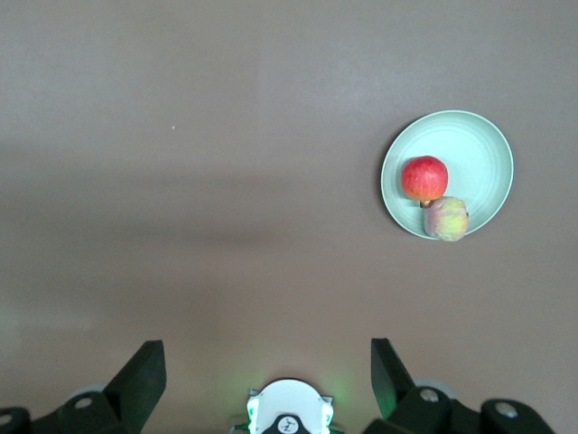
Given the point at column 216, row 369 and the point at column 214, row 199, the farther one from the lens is the point at column 216, row 369.
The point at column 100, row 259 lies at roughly 70.7cm from the camera.
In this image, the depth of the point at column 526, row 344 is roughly 69.8cm.
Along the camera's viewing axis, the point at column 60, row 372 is 79.0cm out.
